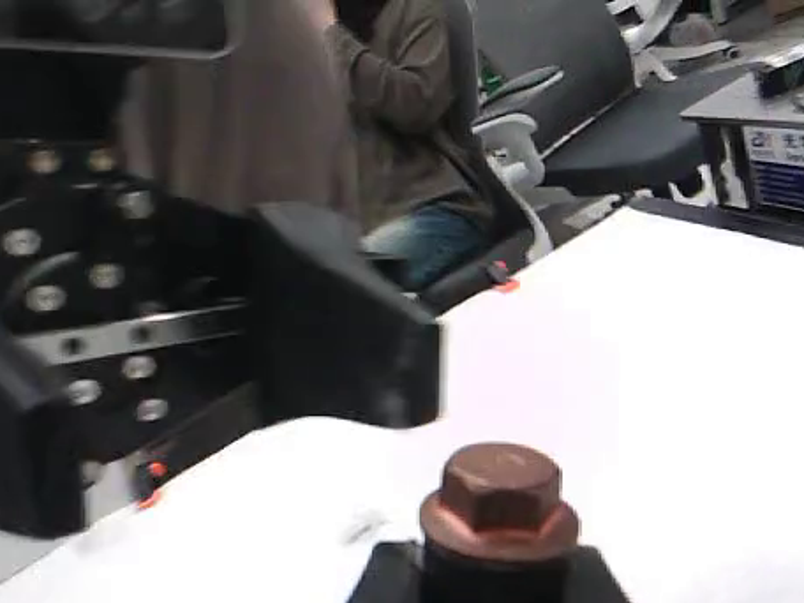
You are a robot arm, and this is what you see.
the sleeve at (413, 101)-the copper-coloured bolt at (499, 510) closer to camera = copper-coloured bolt
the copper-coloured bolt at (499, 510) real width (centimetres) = 2
